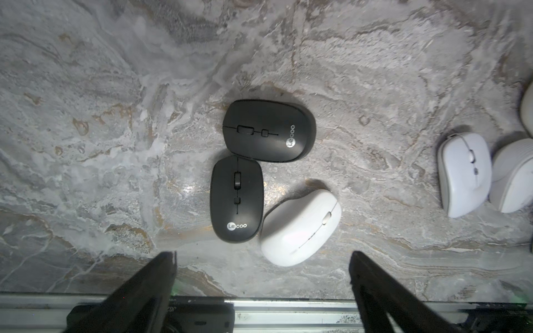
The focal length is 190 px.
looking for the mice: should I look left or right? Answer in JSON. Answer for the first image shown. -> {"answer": "right"}
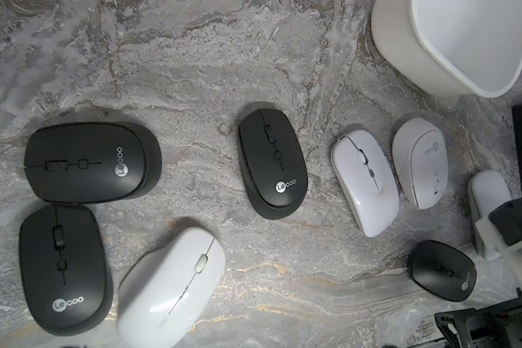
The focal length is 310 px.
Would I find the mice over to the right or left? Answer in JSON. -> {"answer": "left"}
